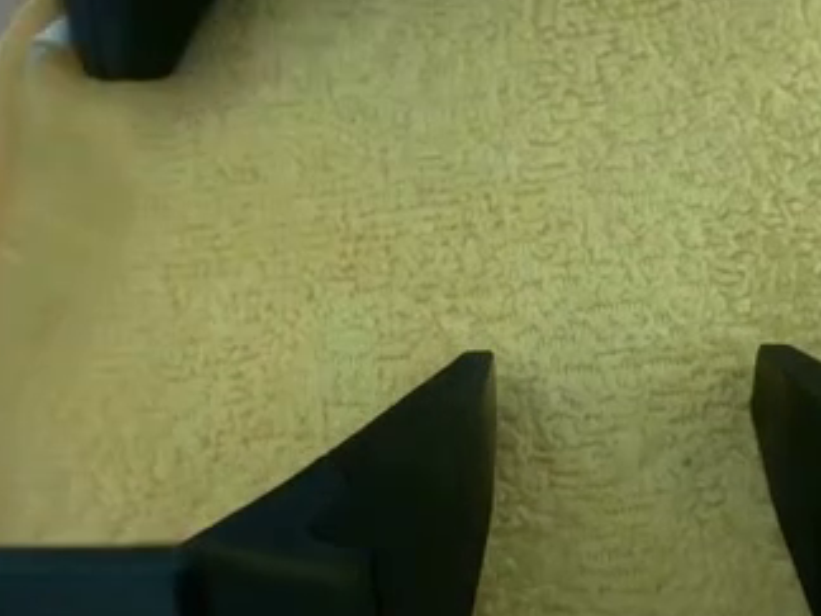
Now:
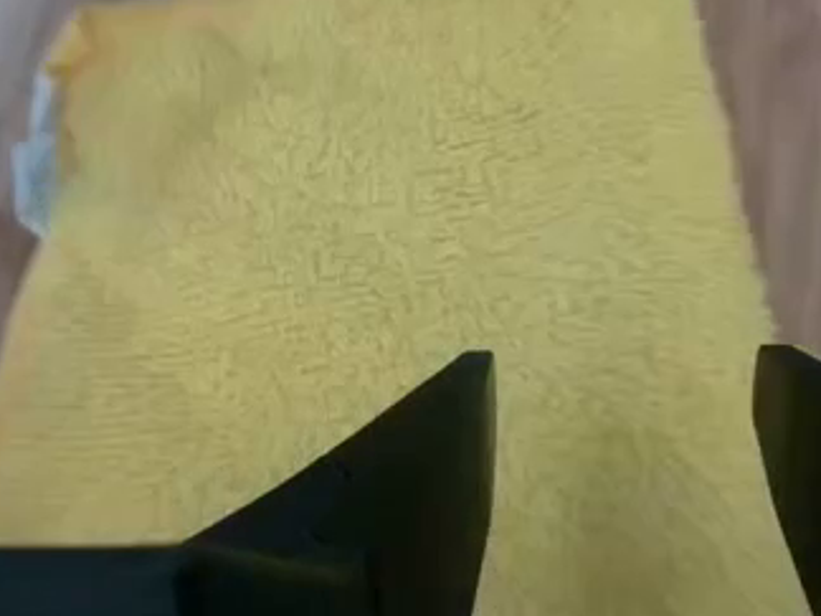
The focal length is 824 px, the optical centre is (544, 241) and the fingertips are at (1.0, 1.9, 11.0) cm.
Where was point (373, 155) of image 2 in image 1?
[459, 39]
